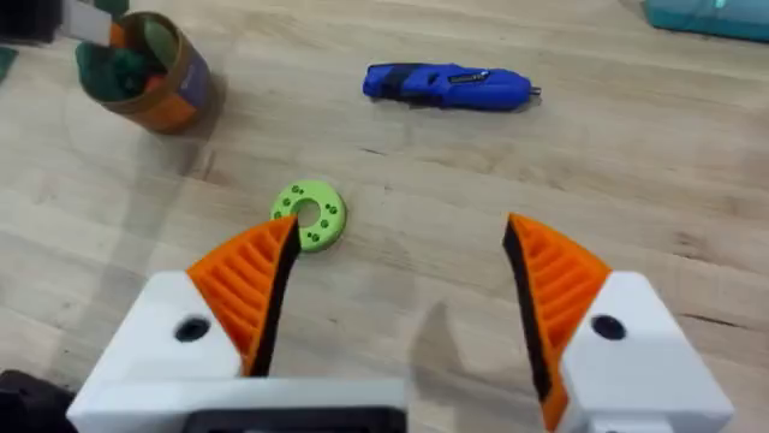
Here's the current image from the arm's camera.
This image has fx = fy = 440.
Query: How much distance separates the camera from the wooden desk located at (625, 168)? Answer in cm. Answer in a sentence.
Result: Along the camera's viewing axis, the wooden desk located at (625, 168) is 50 cm out.
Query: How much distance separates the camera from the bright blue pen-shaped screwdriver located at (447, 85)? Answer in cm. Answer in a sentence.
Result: Along the camera's viewing axis, the bright blue pen-shaped screwdriver located at (447, 85) is 53 cm out.
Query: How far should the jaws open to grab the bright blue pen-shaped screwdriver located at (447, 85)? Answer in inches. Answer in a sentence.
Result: Side to side, the width of the bright blue pen-shaped screwdriver located at (447, 85) is about 2 in.
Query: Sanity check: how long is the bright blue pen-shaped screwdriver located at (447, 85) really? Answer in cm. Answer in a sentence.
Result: The longest visible dimension of the bright blue pen-shaped screwdriver located at (447, 85) is 22 cm.
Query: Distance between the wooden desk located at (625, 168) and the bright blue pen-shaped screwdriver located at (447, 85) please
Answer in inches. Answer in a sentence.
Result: The bright blue pen-shaped screwdriver located at (447, 85) lies at a distance from the wooden desk located at (625, 168) of about 9 in.
